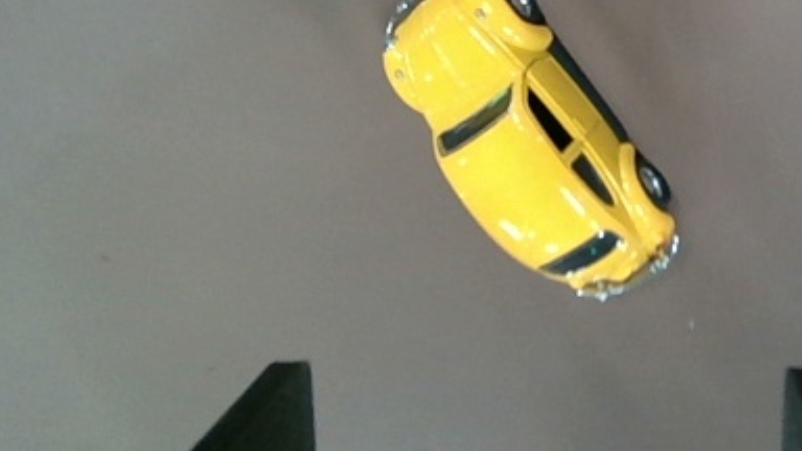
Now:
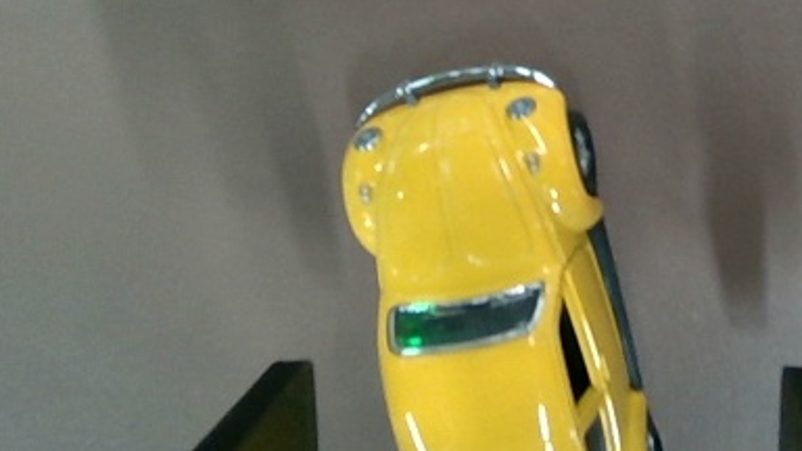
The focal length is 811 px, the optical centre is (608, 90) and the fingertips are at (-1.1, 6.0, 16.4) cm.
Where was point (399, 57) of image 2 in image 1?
out of view
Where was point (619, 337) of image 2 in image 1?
[594, 107]
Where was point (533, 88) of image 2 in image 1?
out of view
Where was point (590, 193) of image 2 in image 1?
[533, 22]
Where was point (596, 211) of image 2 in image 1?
[545, 34]
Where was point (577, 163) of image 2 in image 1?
[512, 6]
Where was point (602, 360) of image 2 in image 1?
[575, 121]
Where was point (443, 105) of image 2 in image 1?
[424, 6]
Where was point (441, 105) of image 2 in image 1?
[423, 6]
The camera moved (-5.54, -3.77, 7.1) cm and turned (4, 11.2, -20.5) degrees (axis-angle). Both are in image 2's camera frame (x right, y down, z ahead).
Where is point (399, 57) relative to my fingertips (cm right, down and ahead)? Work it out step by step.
In image 1: out of view, so can't triangulate
Depth ≈ 16.2 cm
Right of the camera = (x − centre x) × depth / focal length = (399 − 608) × 16.2 / 811 = -4.2 cm
Down from the camera = (y − centre y) × depth / focal length = (57 − 90) × 16.2 / 811 = -0.7 cm
From the fingertips = (right, down, depth) − fingertips = (-4.2, -0.7, 16.2) − (-1.1, 6.0, 16.4) = (-3.1, -6.7, -0.2) cm
Between the fingers? no
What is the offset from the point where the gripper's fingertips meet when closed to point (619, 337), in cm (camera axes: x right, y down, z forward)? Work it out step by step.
In image 1: (594, 107)
Lens distortion: small
With the camera's turn undone = (594, 107) rotated by (-4, -11.2, 20.5) degrees = (420, 129)
Shift in y = 129 − 337 = -208 px
Pixels from centre = 129 − 90 = 39 px
Depth = (focal length × move down − pixels from centre × move ahead) / shift = (811 × (-3.77) − 39 × 7.1) / (-208) = (-3057.47 − 276.9) / (-208) = -3334.37 / (-208) = 16.0 cm
Right of the camera = (x − centre x) × depth / focal length = (619 − 608) × 16.0 / 811 = 0.2 cm
Down from the camera = (y − centre y) × depth / focal length = (337 − 90) × 16.0 / 811 = 4.9 cm
From the fingertips = (right, down, depth) − fingertips = (0.2, 4.9, 16.0) − (-1.1, 6.0, 16.4) = (1.3, -1.1, -0.4) cm
Between the fingers? maybe
